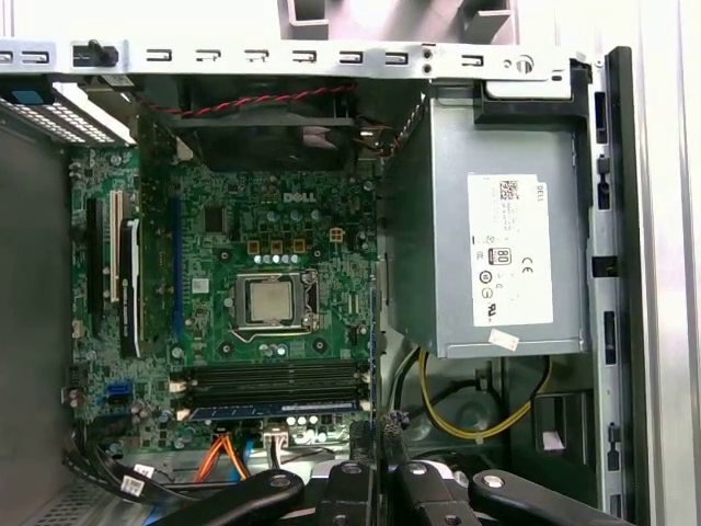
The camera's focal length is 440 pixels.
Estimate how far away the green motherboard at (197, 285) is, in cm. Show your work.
Physical size: about 24.0 cm
Opposite edges: (73, 285), (374, 287)
Size in pixels = sqrt((374 - 73)^2 + (287 - 285)^2) = 301 px
Depth = focal length * physical size / size in pixels = 440 * 24.0 / 301 = 35.1 cm
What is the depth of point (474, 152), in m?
0.225
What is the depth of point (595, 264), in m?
0.219
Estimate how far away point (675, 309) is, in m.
0.398
